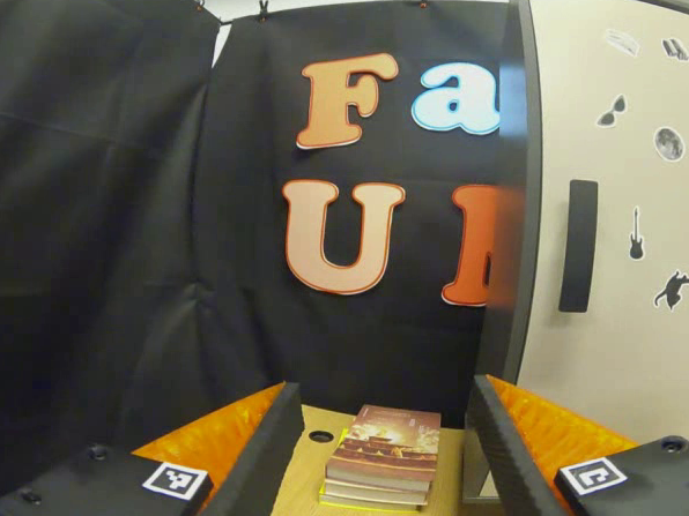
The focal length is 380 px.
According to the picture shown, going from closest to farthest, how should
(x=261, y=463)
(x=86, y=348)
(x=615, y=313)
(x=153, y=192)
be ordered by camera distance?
(x=261, y=463), (x=615, y=313), (x=86, y=348), (x=153, y=192)

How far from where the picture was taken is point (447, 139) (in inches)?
33.49

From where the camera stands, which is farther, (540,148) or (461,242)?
(461,242)

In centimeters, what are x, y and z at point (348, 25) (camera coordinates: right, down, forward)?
(-0.4, -79.8, 92.0)

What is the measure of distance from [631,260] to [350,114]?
0.81 meters

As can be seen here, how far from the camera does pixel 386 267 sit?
0.89 meters

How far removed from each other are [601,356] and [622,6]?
54.2 cm

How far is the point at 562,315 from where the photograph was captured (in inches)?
13.80

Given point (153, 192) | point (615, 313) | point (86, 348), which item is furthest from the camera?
point (153, 192)

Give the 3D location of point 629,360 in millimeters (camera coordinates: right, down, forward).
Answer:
(332, 153, 330)

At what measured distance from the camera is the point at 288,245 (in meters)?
0.97

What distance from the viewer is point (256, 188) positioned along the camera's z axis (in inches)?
39.58

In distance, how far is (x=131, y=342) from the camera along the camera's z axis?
2.678 ft

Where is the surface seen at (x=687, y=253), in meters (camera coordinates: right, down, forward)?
(0.406, 0.010, 0.301)

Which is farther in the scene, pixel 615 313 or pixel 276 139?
pixel 276 139

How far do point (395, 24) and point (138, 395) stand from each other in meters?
1.39

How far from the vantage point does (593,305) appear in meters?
0.34

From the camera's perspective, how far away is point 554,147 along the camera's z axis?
0.34m

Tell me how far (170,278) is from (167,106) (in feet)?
1.79

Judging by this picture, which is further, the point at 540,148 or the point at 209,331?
the point at 209,331

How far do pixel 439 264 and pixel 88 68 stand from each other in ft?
3.35

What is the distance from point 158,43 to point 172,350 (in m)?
0.98

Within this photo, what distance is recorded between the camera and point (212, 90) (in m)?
1.01
